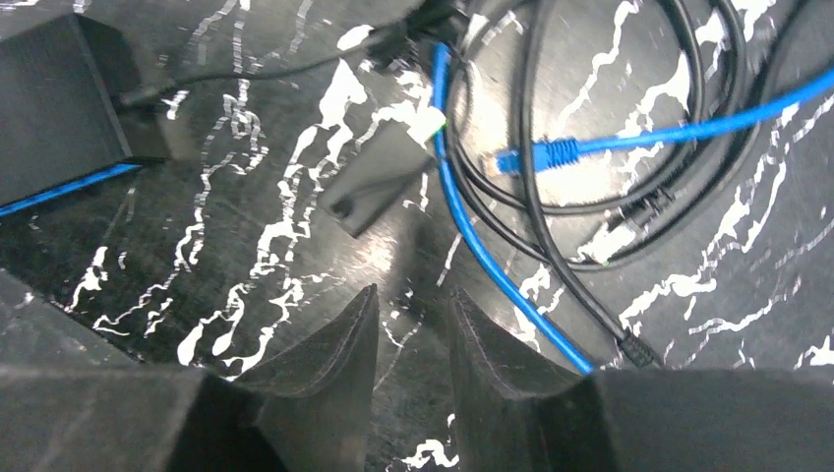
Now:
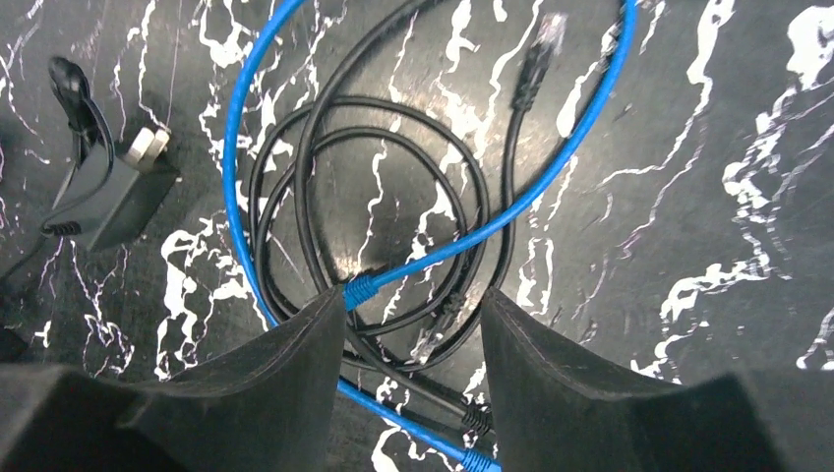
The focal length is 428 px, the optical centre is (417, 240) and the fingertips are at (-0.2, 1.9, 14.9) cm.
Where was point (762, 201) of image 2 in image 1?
out of view
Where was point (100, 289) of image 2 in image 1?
[256, 69]
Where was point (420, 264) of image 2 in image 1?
[639, 141]
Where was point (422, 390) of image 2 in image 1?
[584, 296]
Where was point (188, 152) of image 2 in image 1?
out of view
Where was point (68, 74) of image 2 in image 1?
out of view
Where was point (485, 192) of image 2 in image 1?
[740, 81]
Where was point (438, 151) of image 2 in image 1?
[697, 20]
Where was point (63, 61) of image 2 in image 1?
out of view
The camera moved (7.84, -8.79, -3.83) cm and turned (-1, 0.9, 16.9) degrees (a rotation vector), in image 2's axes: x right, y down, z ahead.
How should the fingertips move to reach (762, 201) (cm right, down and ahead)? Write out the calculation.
In image 1: out of view, so can't triangulate
Depth ~ 23.6 cm
Right of the camera ~ 19.3 cm
Down from the camera ~ -2.2 cm
From the fingertips = (right, down, depth) - fingertips = (19.3, -2.2, 23.6) - (-0.2, 1.9, 14.9) = (19.5, -4.1, 8.7) cm
Between the fingers? no
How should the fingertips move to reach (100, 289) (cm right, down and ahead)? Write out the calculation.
In image 1: (256, 69)
Lens distortion: small
With the camera's turn undone = (256, 69) rotated by (1, -0.9, -16.9) degrees = (203, 115)
Disparity in y = 115 - 289 = -174 px
Pixels from centre = 115 - 240 = -125 px
Depth = (focal length * move down - pixels from centre * move ahead) / disparity = (428 * (-8.79) - (-125) * (-3.83)) / (-174) = (-3762.12 - 478.75) / (-174) = -4240.87 / (-174) = 24.4 cm
Right of the camera ~ -18.3 cm
Down from the camera ~ 2.8 cm
From the fingertips = (right, down, depth) - fingertips = (-18.3, 2.8, 24.4) - (-0.2, 1.9, 14.9) = (-18.1, 0.9, 9.5) cm
Between the fingers? no
